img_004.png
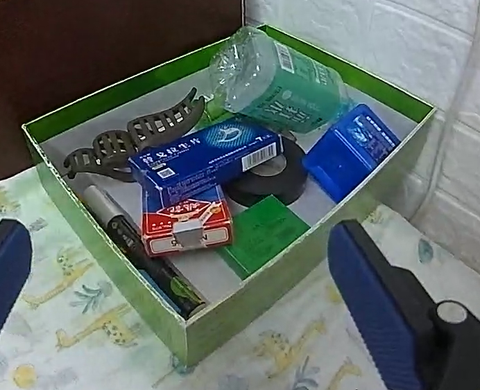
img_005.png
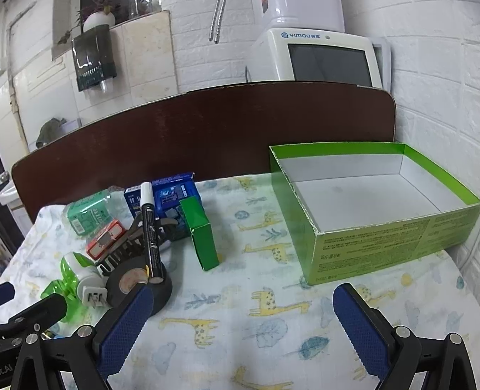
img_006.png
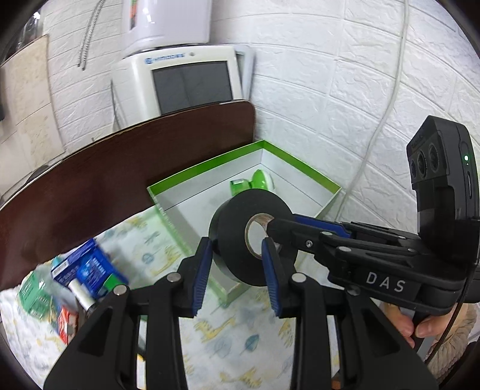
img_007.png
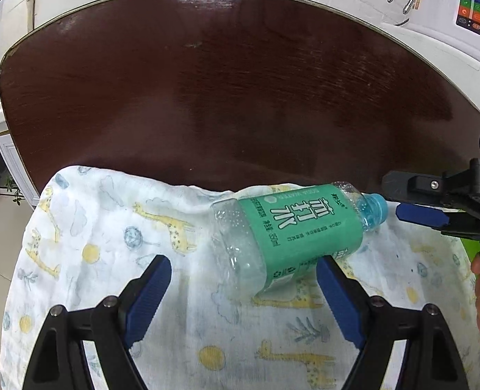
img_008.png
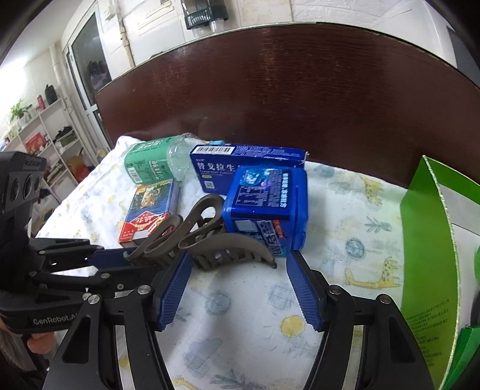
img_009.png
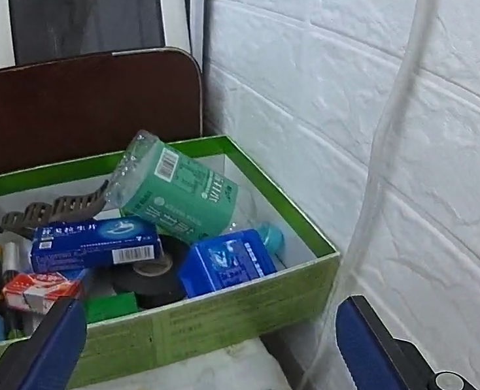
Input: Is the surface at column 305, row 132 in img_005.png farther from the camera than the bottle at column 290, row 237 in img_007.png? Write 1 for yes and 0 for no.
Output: 1
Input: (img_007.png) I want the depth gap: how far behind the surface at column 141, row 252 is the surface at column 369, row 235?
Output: 1.3 in
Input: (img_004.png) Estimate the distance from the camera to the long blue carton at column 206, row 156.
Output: 12.4 in
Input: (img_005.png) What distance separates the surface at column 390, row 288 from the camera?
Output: 6.6 in
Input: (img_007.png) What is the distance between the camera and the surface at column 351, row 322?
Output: 2.5 in
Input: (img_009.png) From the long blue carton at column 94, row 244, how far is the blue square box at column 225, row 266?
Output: 4.4 in
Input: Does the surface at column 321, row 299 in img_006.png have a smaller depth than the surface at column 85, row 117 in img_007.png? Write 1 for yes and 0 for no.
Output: 1
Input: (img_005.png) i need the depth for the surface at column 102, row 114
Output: 30.0 in
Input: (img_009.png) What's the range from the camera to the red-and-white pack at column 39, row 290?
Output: 10.8 in
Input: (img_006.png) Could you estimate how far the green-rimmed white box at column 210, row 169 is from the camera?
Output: 13.8 in
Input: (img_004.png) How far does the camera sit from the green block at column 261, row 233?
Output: 11.9 in
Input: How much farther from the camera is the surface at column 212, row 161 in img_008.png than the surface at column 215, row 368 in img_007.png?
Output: 2.8 in
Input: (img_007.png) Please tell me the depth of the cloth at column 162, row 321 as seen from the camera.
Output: 4.6 in
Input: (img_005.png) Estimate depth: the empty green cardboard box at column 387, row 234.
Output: 6.4 in
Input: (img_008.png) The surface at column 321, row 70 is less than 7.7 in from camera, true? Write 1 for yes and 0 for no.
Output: 1
